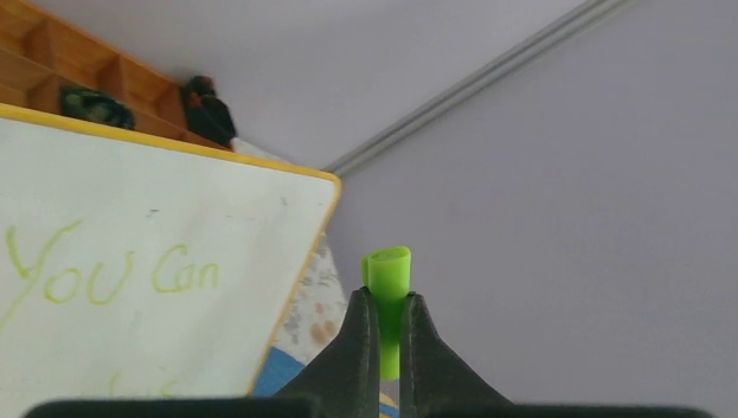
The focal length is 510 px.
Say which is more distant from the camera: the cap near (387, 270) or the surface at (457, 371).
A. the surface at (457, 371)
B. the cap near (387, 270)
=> B
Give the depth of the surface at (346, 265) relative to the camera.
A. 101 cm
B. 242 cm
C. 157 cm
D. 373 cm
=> A
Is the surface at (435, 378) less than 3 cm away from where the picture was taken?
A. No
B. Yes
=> A
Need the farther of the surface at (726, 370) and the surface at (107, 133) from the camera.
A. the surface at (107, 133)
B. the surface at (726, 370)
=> B
